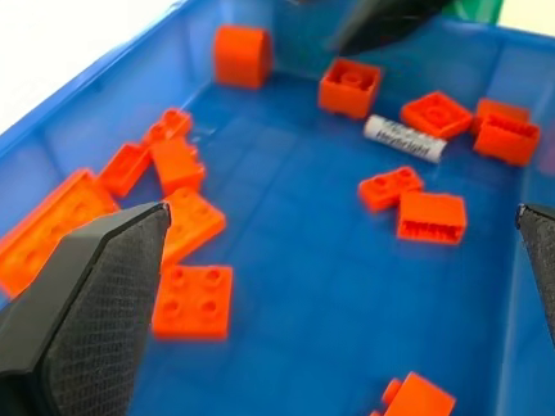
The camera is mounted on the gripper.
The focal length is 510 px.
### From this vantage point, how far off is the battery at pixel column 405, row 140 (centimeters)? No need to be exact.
27

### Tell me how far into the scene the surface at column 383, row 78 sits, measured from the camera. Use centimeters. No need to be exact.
31

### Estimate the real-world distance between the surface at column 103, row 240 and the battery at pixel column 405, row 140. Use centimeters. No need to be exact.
22

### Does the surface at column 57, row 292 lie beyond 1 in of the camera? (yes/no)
yes

